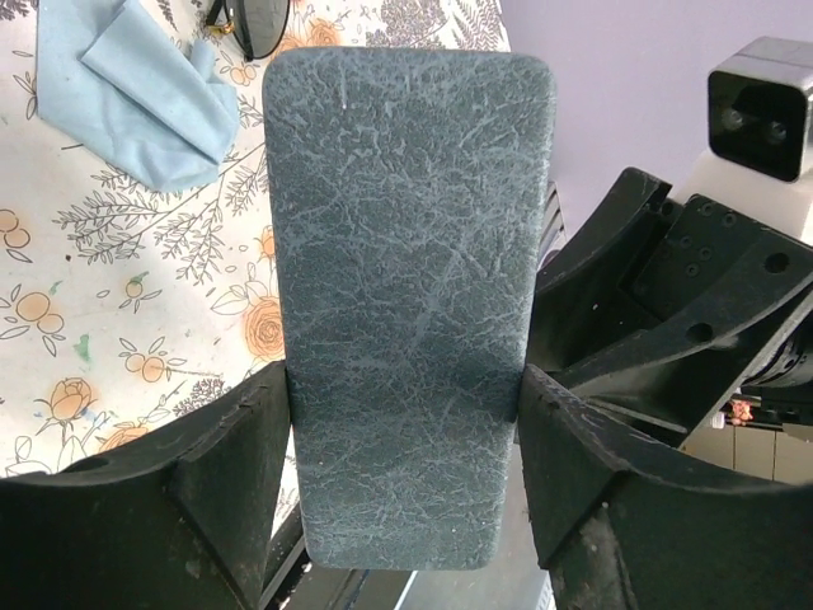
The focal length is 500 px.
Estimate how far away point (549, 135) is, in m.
0.110
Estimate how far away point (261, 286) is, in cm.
30.9
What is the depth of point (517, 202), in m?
0.116
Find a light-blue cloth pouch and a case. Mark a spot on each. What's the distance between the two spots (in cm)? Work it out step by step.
Light-blue cloth pouch: pixel (134, 89), depth ≈ 23.9 cm
Case: pixel (407, 281), depth ≈ 12.4 cm
Offset across the image ≈ 16.7 cm
Depth offset = 23.9 - 12.4 = 11.5 cm
Total distance = √(offset across the image² + depth offset²) = √(16.7² + 11.5²) = 20.3 cm
